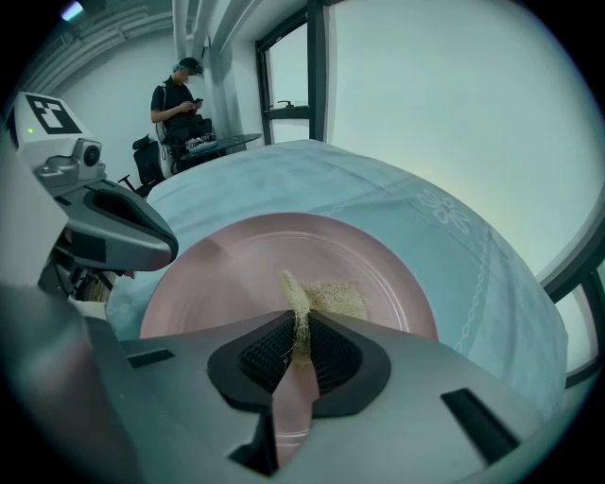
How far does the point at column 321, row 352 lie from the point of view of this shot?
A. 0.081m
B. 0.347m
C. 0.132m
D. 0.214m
A.

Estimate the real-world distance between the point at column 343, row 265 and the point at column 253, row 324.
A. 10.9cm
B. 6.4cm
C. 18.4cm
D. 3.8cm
A.

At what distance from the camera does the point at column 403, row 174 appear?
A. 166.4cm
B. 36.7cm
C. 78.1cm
B.

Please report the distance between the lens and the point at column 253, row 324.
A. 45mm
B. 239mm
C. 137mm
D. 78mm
D.

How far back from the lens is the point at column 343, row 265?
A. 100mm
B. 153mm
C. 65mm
B.

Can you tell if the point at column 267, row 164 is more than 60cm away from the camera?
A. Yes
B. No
B.

